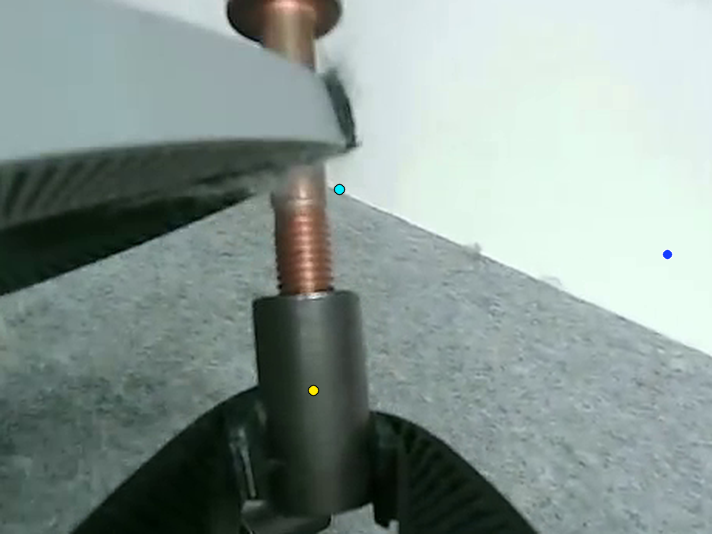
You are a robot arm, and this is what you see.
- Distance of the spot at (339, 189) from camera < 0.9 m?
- Yes.
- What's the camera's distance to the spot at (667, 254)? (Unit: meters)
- The camera is 0.444 m from the spot at (667, 254).
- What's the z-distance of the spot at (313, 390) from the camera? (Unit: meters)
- About 0.107 m.
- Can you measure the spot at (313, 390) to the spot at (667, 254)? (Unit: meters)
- They're about 0.395 m apart.
